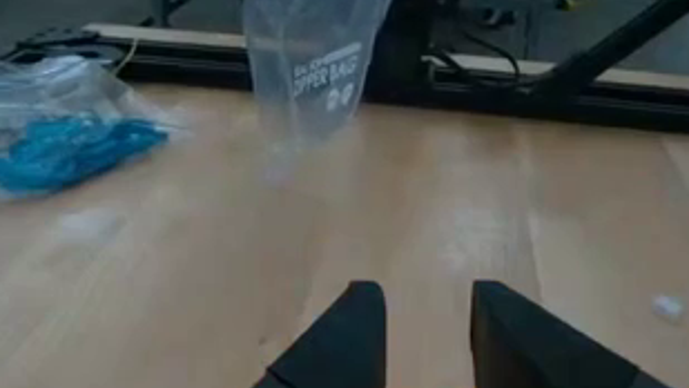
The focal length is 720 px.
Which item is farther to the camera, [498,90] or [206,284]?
[498,90]

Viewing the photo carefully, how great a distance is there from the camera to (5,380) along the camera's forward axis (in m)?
0.338

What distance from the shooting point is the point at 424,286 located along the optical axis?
415 millimetres

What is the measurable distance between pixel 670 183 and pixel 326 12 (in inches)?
13.35

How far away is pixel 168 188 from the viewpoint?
0.511 m

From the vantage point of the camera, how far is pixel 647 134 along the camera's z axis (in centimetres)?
64.1

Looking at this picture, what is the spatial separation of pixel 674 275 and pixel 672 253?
2.9cm

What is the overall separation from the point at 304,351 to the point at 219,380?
276mm

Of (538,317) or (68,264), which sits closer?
(538,317)

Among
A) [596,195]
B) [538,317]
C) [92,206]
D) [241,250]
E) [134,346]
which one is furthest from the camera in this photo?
[596,195]

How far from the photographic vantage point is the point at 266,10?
35.7 cm

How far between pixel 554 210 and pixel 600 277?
84 millimetres

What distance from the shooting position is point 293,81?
0.366 meters

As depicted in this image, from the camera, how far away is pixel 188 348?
1.184ft

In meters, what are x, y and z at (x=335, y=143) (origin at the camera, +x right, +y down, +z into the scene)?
(-0.007, -0.041, 0.590)

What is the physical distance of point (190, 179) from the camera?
526 mm

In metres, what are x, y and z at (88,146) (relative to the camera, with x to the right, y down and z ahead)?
(-0.183, -0.034, 0.521)

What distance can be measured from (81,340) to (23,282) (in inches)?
2.68

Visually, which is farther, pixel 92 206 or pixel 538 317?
pixel 92 206

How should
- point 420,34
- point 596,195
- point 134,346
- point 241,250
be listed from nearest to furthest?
1. point 134,346
2. point 241,250
3. point 596,195
4. point 420,34

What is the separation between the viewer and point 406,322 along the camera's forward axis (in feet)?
1.270

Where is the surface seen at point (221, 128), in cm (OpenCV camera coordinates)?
(-10.2, -5.5, 60.9)

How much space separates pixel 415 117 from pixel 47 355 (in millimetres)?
396
